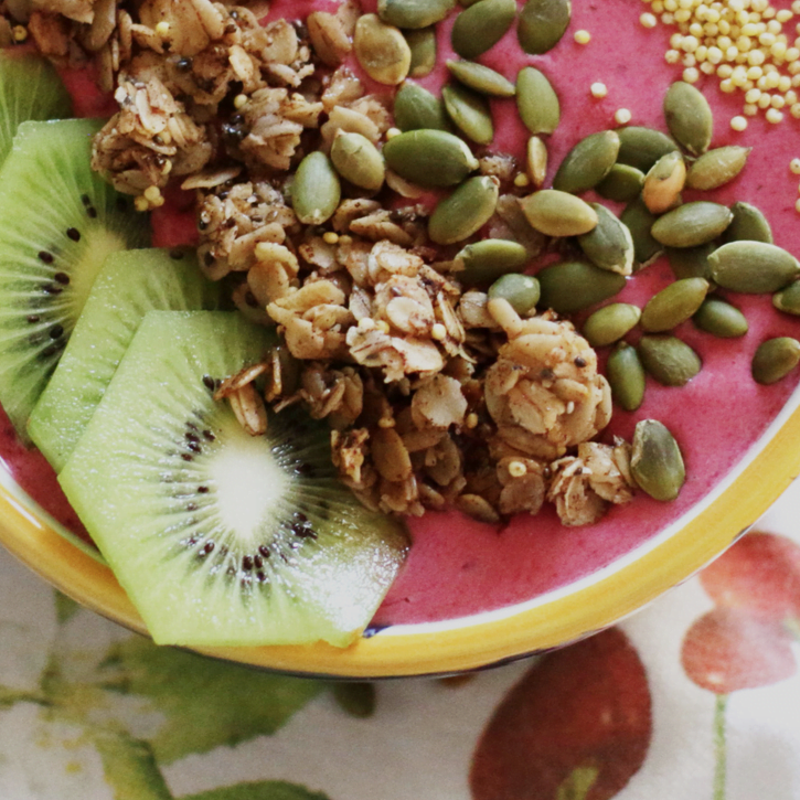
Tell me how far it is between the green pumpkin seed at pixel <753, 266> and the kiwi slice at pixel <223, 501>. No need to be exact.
roughly 8 centimetres
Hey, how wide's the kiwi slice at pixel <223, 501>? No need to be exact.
Approximately 5 centimetres.
